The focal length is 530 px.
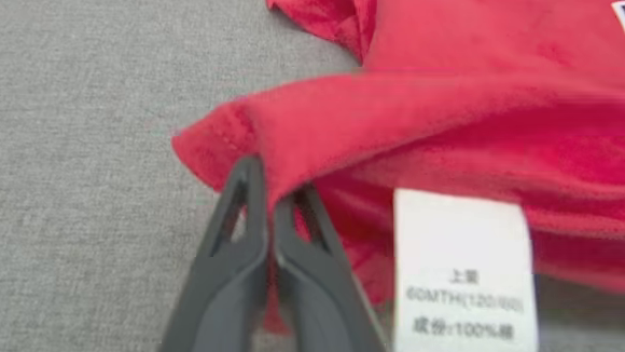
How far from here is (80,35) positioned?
234mm

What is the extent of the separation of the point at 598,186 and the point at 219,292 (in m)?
0.084

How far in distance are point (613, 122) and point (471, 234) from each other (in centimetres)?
4.3

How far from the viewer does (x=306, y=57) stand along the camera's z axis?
22.9cm

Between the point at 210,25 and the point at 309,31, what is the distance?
0.155ft

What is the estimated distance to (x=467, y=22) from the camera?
194 mm

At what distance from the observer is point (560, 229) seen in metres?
0.113

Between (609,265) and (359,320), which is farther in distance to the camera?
(609,265)

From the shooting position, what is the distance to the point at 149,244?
16.3 centimetres

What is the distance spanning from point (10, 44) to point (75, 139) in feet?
0.259

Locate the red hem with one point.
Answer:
[239,136]

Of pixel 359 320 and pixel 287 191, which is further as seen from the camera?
pixel 287 191

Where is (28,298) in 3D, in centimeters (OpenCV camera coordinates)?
(-8.3, 3.6, 15.0)

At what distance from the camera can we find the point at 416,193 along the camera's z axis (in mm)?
107

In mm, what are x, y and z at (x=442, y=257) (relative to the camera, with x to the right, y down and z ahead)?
(24, 15, 100)

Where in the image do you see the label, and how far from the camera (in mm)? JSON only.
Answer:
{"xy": [464, 278], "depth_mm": 99}

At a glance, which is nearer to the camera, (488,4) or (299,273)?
(299,273)

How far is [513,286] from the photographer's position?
10.0 cm

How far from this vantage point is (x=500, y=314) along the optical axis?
9.8cm
